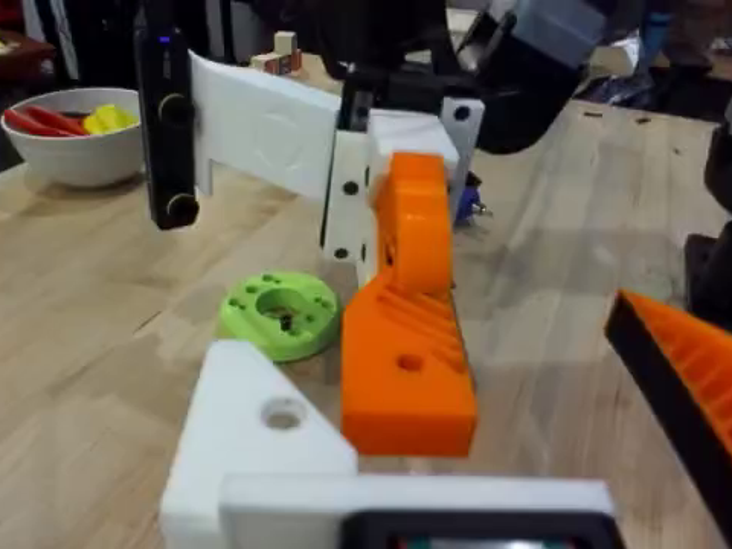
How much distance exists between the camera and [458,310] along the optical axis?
451 mm

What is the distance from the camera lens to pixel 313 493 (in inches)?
3.95

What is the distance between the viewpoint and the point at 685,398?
16.4 centimetres

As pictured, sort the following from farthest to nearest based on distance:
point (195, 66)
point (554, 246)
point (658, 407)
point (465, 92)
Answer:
point (554, 246)
point (195, 66)
point (465, 92)
point (658, 407)

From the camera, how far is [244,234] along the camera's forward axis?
530 mm

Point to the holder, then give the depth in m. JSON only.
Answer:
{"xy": [240, 316], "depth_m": 0.400}

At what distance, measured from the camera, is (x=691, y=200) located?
631 millimetres

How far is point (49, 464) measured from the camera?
31.8cm

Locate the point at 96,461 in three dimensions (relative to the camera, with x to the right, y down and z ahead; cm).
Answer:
(-15.7, 10.9, 32.0)

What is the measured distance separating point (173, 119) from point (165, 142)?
0.016m

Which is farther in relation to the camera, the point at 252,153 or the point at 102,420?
the point at 102,420

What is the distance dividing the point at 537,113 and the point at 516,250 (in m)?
0.205

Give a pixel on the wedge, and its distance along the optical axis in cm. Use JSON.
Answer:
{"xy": [403, 336], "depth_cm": 17.7}

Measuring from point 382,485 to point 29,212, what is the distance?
56.4 centimetres

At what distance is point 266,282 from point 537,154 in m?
0.439

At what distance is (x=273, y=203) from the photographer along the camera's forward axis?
1.903 feet

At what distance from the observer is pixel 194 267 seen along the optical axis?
482mm

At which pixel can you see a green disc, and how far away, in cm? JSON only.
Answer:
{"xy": [278, 310], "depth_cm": 43.4}

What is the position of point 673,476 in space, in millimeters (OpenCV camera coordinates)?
(183, 121, 334)

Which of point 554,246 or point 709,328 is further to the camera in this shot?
point 554,246
